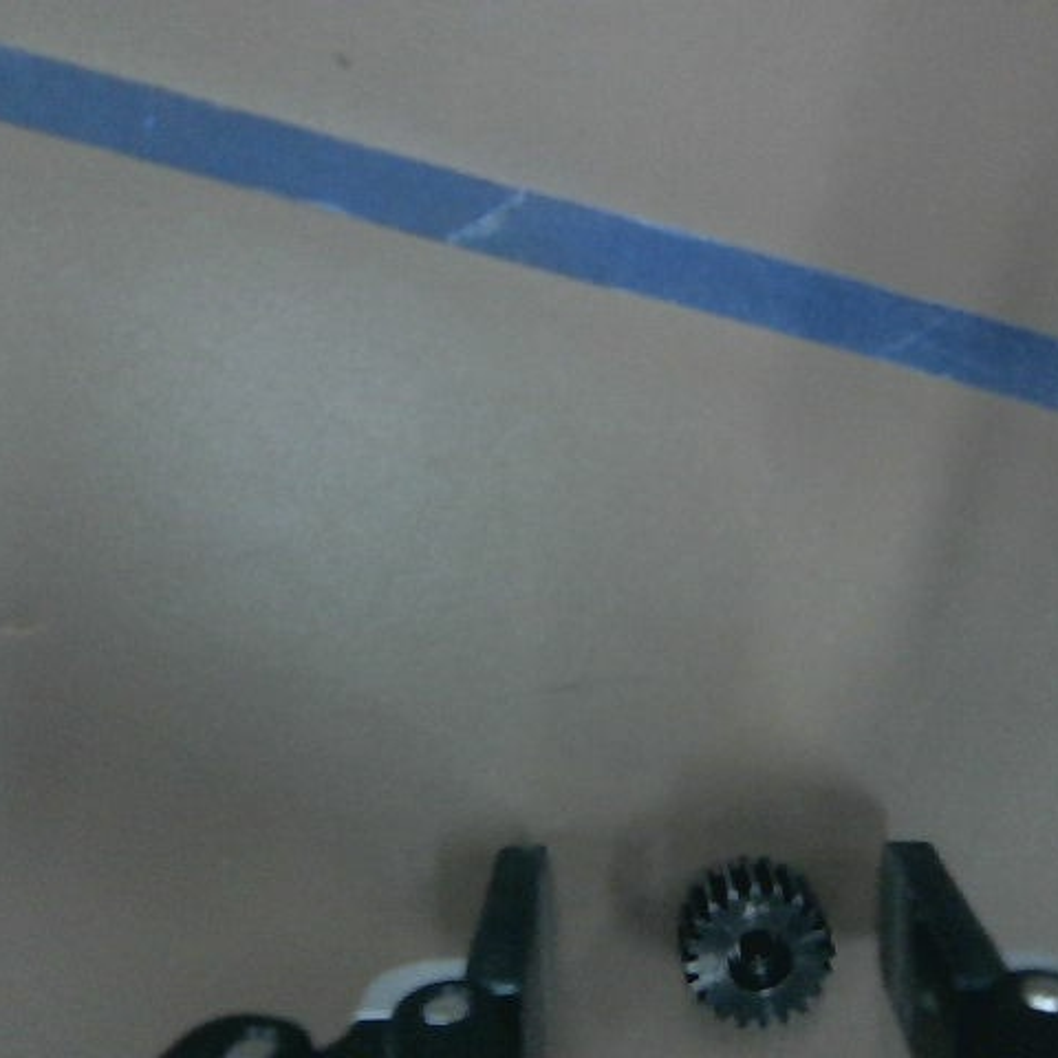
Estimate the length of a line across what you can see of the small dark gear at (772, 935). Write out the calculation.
Real size ≈ 2.2 cm
Edges: (684, 968), (823, 917)
Size in pixels = √((823 − 684)² + (968 − 917)²) = 148 px
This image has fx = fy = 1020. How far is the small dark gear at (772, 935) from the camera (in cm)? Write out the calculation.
Depth = focal length × real size / size in pixels = 1020 × 2.2 / 148 = 15.2 cm
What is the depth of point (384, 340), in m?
0.15
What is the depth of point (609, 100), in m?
0.14
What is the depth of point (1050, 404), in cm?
15.0
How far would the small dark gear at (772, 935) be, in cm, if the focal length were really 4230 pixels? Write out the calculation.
Depth = focal length × real size / size in pixels = 4230 × 2.2 / 148 = 62.9 cm
